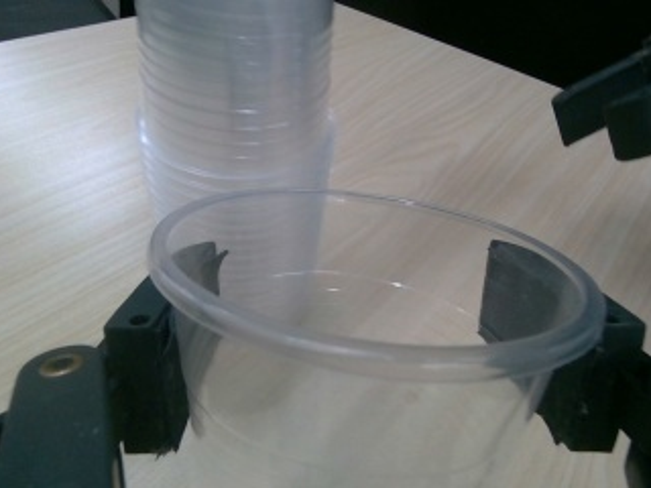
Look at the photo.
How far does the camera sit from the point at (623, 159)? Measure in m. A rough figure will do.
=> 0.17
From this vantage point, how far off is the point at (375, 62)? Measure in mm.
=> 446
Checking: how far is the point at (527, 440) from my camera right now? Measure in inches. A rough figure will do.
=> 7
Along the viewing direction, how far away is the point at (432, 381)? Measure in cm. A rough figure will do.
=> 6
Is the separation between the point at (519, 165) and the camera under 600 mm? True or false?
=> true
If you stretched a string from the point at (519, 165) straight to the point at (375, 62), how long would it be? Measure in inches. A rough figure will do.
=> 8
